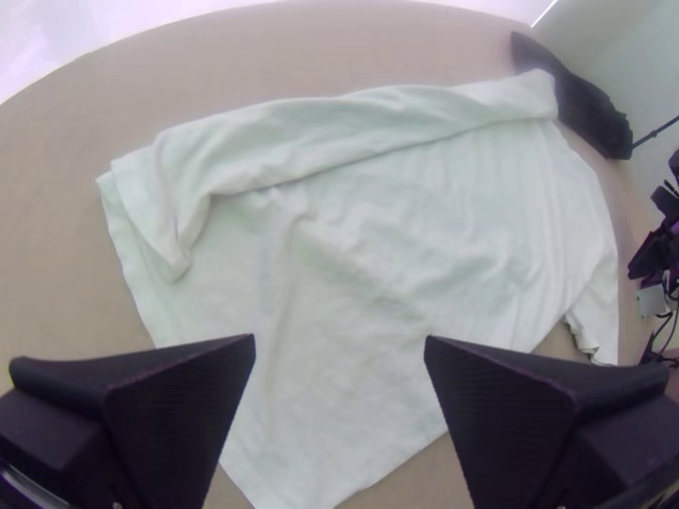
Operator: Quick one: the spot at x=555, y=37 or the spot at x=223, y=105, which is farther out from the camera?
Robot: spot at x=555, y=37
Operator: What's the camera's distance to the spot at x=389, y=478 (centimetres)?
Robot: 22.7
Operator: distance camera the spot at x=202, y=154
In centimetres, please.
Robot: 25.0
